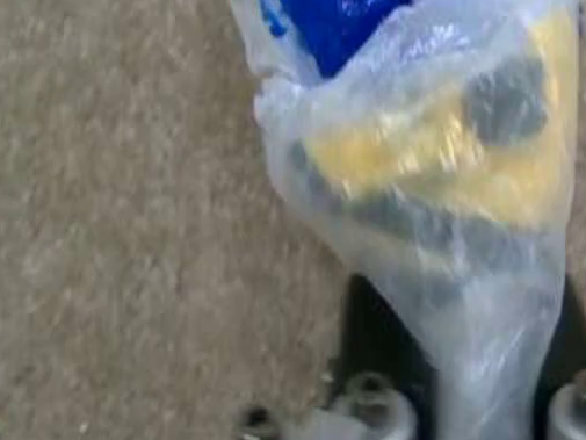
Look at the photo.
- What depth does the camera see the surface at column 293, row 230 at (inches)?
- 6.2 in
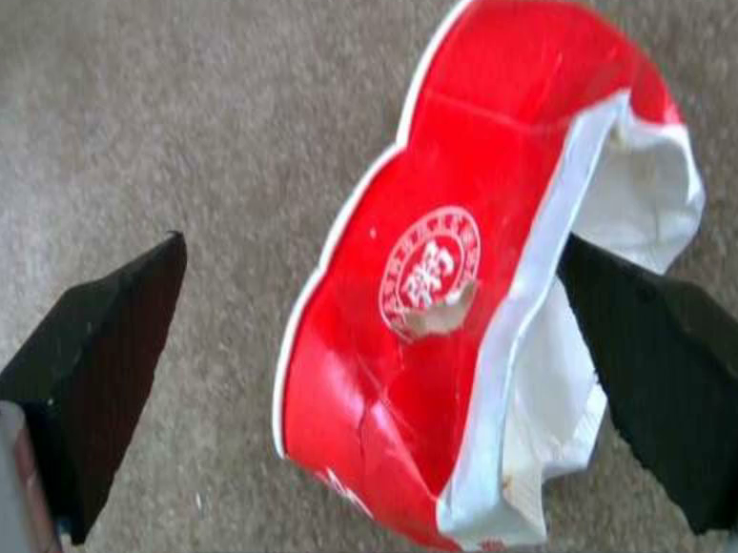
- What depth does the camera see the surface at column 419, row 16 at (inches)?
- 9.0 in
